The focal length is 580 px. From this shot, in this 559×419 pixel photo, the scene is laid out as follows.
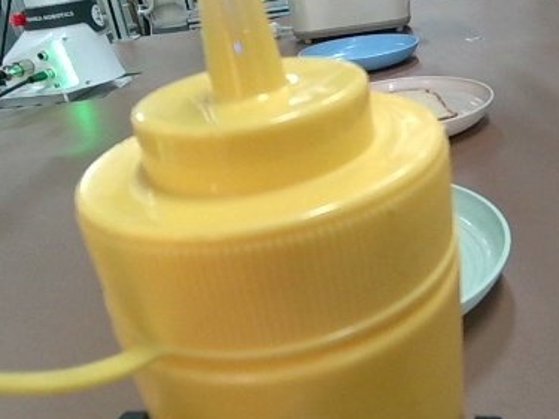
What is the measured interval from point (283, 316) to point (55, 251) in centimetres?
44.2

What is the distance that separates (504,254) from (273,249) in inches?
10.57

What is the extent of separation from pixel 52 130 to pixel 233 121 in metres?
0.853

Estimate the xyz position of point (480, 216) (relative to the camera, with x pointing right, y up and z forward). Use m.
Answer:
(0.130, -0.005, 0.361)

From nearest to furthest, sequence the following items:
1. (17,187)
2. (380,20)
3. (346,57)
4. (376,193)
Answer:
(376,193) → (17,187) → (346,57) → (380,20)

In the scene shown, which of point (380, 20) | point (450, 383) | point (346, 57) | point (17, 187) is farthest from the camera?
point (380, 20)

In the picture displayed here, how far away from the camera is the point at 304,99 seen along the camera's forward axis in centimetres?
8.4

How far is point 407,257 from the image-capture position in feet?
0.264

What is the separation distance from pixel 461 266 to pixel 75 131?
64.7 cm

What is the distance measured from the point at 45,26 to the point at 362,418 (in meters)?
1.081

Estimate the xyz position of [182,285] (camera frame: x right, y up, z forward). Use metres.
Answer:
(-0.012, -0.010, 0.078)

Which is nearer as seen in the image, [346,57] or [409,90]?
[409,90]

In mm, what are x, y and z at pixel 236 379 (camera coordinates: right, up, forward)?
(-6, -24, 82)

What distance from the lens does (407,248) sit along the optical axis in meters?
0.080

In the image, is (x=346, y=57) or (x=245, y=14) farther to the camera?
(x=346, y=57)

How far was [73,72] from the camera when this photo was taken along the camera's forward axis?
104.3 cm

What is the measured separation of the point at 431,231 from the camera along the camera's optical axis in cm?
8.3

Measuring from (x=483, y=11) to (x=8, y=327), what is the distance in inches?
46.54

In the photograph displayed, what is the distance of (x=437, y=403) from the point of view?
0.098 m

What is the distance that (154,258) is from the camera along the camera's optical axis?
0.254ft

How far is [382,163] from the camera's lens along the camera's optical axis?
0.081 metres

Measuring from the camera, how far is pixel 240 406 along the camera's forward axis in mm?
84

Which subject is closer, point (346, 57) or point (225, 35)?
point (225, 35)
